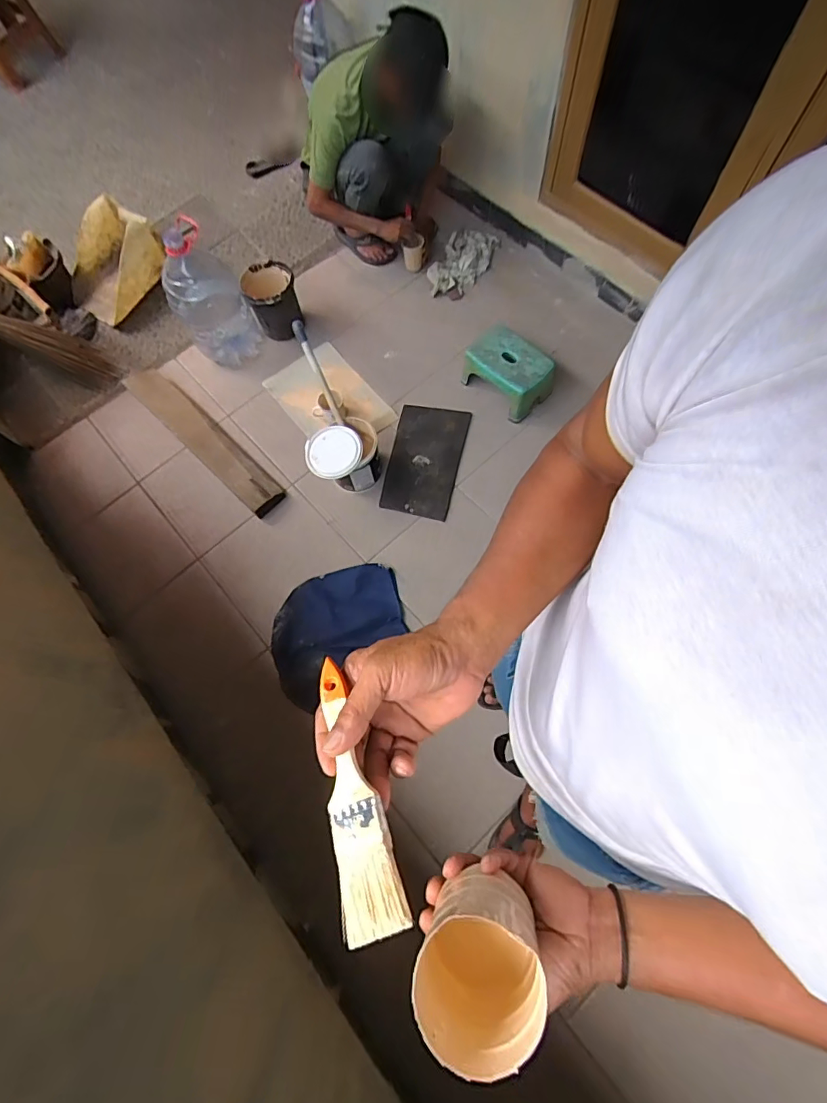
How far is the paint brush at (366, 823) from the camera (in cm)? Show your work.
Edges: (329, 659), (366, 948)
True span across the line of sight ≈ 20.2 cm
Span in the image = sqrt((366 - 329)^2 + (948 - 659)^2) = 291 px
Focal length ≈ 490 px
Distance = focal length * true span / span in the image = 490 * 20.2 / 291 = 34.0 cm
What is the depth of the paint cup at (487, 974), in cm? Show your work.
Edges: (479, 865), (479, 1083)
True span across the line of sight ≈ 16.3 cm
Span in the image = 1083 - 865 = 218 px
Distance = focal length * true span / span in the image = 490 * 16.3 / 218 = 36.6 cm
